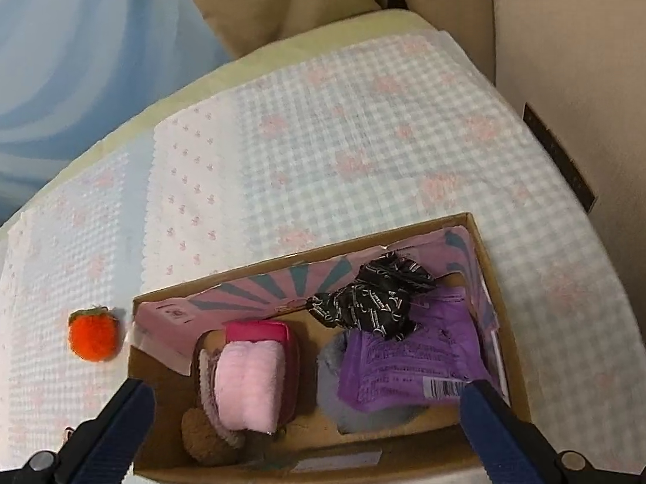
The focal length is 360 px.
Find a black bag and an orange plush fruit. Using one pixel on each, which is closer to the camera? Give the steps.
Black bag: at (372, 305), depth: about 24.3 cm
Orange plush fruit: at (93, 335), depth: about 39.4 cm
Depths: 24.3 < 39.4
Answer: black bag
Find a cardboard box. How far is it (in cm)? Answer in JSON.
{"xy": [305, 473], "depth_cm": 21.7}
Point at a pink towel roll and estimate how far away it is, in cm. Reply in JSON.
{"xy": [246, 388], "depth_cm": 25.6}
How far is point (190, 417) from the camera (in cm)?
30.8
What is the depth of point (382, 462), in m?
0.210
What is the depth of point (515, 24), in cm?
41.5
